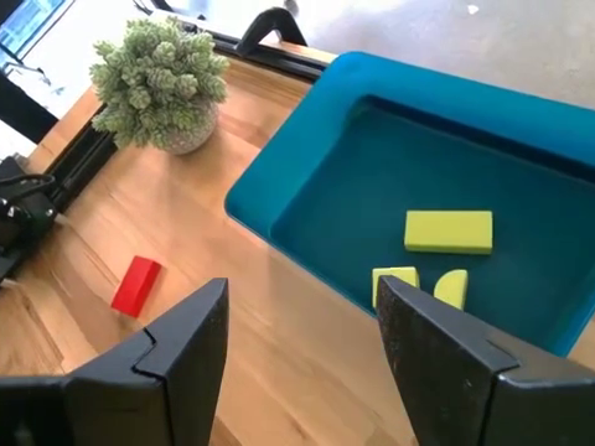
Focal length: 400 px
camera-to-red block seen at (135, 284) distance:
40.3 centimetres
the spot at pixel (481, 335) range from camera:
7.4 centimetres
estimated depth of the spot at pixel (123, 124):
39.8 centimetres
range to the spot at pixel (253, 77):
49.3 centimetres
